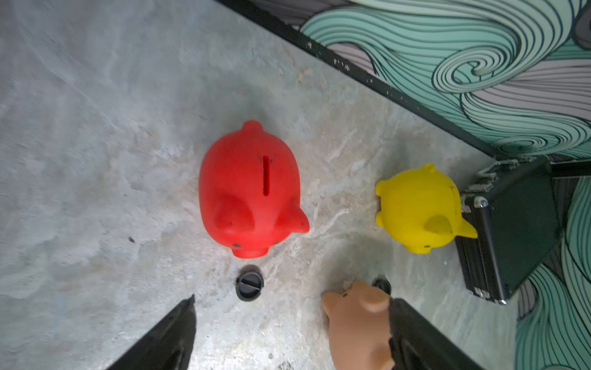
If the camera moved only as far as the red piggy bank @ (249, 176) is away, would it still fall short of the yellow piggy bank @ (419, 216)? Answer: Yes.
If something were placed exactly halfway between the red piggy bank @ (249, 176) and the peach piggy bank @ (355, 310), would it appear to the right of the red piggy bank @ (249, 176)? Answer: Yes.
After rotating this photo by 180 degrees, is the peach piggy bank @ (355, 310) to the right or left of the red piggy bank @ (249, 176)? Answer: Left.
If the yellow piggy bank @ (419, 216) swapped spots with whatever lies at the centre of the frame, would the yellow piggy bank @ (419, 216) head right or left? Answer: Left.
